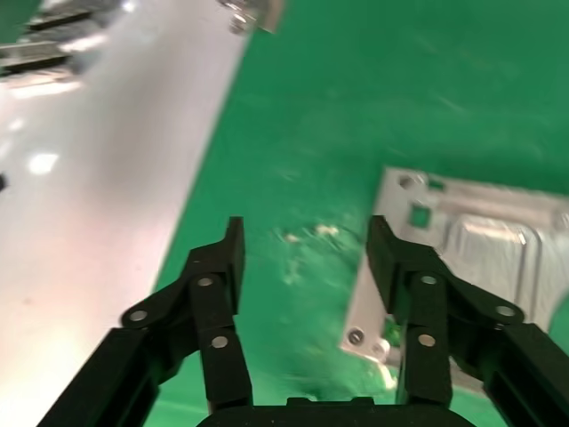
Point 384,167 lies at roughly 27.1cm from the camera.
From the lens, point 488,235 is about 23.3cm away.
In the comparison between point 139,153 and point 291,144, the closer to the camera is point 291,144.
